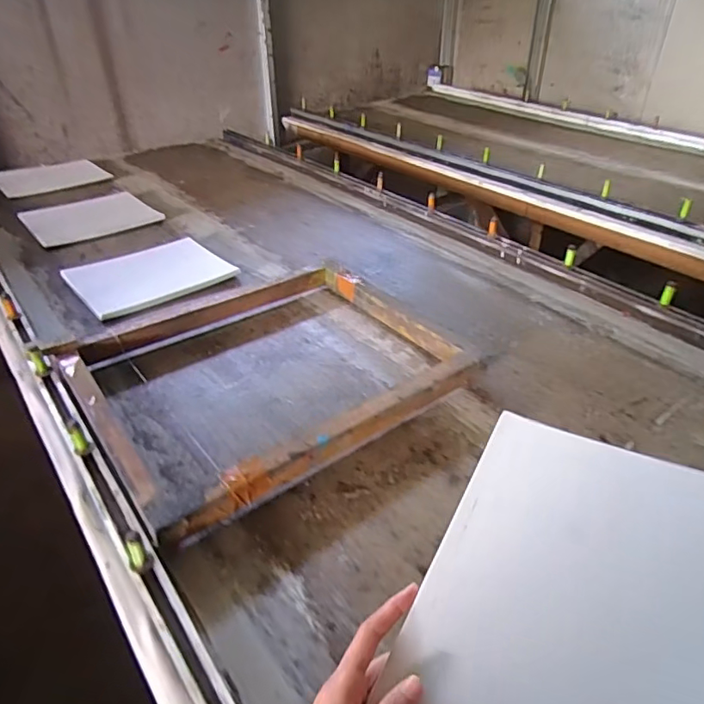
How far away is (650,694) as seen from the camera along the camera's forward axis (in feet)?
0.99

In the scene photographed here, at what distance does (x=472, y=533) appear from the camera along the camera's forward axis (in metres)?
0.37

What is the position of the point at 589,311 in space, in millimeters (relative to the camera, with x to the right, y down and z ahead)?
(435, -75, 974)

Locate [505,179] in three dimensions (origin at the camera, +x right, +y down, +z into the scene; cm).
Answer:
(43.3, -48.6, 150.3)

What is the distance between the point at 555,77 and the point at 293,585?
267.2 cm

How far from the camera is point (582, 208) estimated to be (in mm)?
1365

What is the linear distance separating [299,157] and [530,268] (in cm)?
86.7

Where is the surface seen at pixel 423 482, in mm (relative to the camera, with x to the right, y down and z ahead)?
(85, 157, 640)

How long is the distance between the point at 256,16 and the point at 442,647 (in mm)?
2609

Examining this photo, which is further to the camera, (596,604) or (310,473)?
(310,473)

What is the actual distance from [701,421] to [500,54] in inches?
93.64

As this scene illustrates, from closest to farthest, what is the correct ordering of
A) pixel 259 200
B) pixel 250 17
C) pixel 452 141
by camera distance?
pixel 259 200 < pixel 452 141 < pixel 250 17

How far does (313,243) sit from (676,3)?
1.95 metres

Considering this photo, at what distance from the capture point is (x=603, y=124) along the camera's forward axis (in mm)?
2068

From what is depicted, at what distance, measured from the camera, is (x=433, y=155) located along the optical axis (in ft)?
5.56

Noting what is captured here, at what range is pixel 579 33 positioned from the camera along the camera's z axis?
236.1cm

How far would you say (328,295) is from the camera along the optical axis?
1.01 m

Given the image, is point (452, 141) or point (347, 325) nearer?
point (347, 325)

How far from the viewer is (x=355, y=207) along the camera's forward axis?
1.38m

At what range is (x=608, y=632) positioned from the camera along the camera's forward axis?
325mm

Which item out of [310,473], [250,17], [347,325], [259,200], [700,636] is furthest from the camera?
[250,17]

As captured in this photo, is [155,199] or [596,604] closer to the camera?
[596,604]

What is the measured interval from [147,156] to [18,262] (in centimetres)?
84.3
